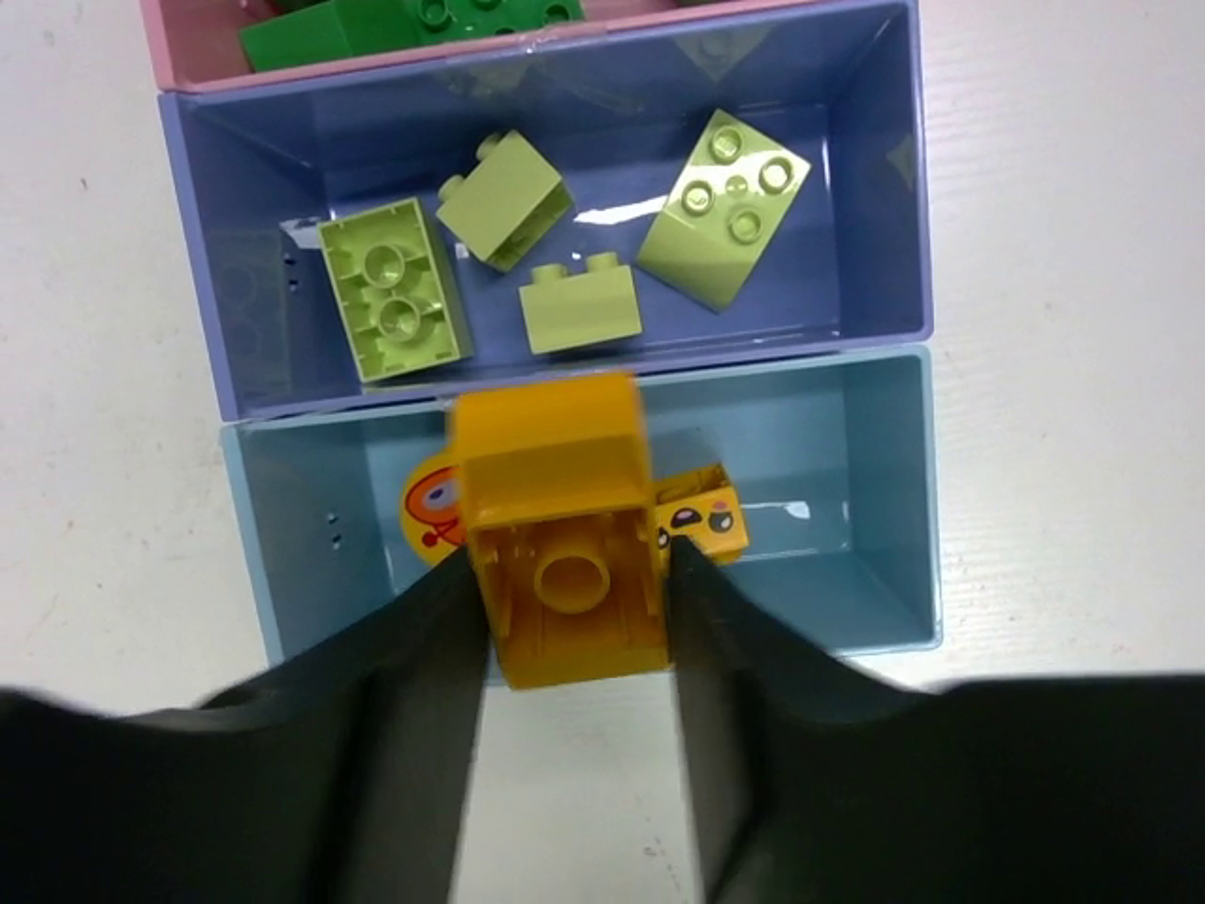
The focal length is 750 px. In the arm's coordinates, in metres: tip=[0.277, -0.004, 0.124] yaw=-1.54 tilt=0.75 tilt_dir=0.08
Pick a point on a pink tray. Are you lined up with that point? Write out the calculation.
Pink tray: pixel (191, 32)
Spot straight below the gripper: (580, 553)
Offset right in the picture ~ -0.092 m
Offset up in the picture ~ 0.115 m
Picture right, in the arm's axes = (cos(yaw), sin(yaw)) = (cos(-1.54), sin(-1.54)) = (0.031, -1.000)
Picture up, in the arm's axes = (-sin(yaw), cos(yaw)) = (1.000, 0.031)
Move = offset right * picture right + offset up * picture up = -0.092 * (0.031, -1.000) + 0.115 * (1.000, 0.031) = (0.112, 0.096) m
Goal = tip + move = (0.277, -0.004) + (0.112, 0.096) = (0.389, 0.092) m
Distance to move = sqrt(0.112**2 + 0.096**2) = 0.148 m
Lined up (within 0.02 m)? 0.148 >= 0.02, so no
